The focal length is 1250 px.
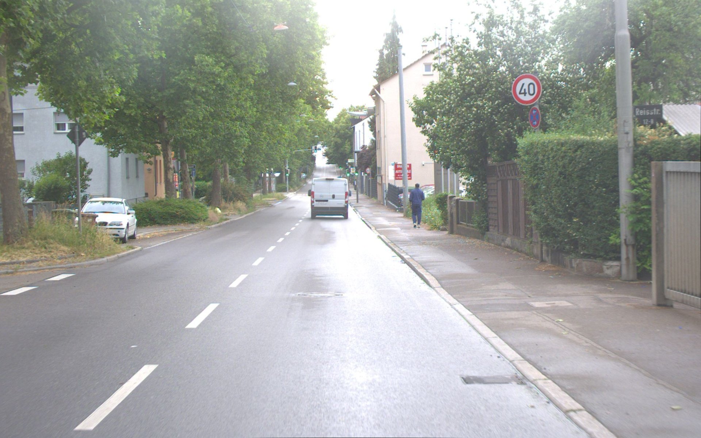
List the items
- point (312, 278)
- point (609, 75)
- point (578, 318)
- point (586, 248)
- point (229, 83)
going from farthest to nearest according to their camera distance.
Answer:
point (229, 83) → point (609, 75) → point (312, 278) → point (586, 248) → point (578, 318)

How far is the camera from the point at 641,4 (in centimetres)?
2210

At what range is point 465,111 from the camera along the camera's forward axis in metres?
32.5

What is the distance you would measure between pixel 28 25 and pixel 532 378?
1662 centimetres

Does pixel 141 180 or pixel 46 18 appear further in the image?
pixel 141 180

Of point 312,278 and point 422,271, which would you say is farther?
point 422,271

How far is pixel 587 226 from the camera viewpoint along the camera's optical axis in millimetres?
20387

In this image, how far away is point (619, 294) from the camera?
1771 centimetres

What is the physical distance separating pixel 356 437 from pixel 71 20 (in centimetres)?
1999

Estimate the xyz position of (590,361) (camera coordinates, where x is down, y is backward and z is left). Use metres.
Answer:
(1.31, -11.21, -2.17)

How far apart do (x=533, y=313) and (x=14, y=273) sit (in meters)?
11.7

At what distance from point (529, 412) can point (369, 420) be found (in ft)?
3.93

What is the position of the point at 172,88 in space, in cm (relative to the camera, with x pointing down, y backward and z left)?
(-537, -5363, 754)

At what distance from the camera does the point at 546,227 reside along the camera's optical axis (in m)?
23.3

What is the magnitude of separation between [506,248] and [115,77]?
35.4 feet

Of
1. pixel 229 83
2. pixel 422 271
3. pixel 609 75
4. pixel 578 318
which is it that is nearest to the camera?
pixel 578 318

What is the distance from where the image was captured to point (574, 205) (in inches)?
821

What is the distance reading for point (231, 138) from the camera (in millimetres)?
69498

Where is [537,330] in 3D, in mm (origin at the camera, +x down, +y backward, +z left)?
(1266, -13747, -2081)

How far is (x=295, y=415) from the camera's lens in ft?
28.6

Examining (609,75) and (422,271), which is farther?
(609,75)

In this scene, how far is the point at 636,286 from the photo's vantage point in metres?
18.7

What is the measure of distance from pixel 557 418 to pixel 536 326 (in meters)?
5.54
